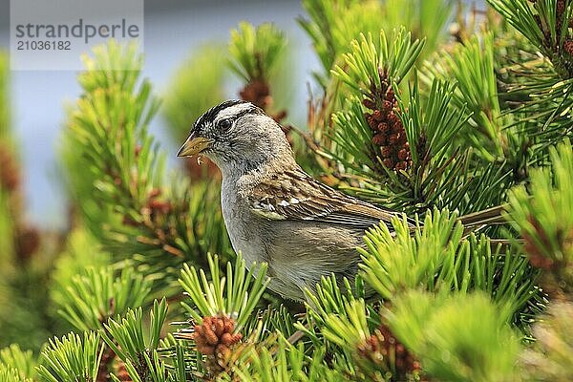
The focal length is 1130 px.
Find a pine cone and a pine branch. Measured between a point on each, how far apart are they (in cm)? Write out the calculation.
Pine cone: pixel (387, 129), depth ≈ 45.4 cm
Pine branch: pixel (133, 177), depth ≈ 55.3 cm
Offset across the image ≈ 11.7 cm
Depth offset = 55.3 − 45.4 = 9.9 cm
Straight-line distance = √(offset across the image² + depth offset²) = √(11.7² + 9.9²) = 15.3 cm
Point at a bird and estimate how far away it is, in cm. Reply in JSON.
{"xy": [284, 202], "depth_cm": 55.7}
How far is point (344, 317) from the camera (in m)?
0.376
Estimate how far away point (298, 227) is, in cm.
54.5
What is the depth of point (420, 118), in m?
0.447
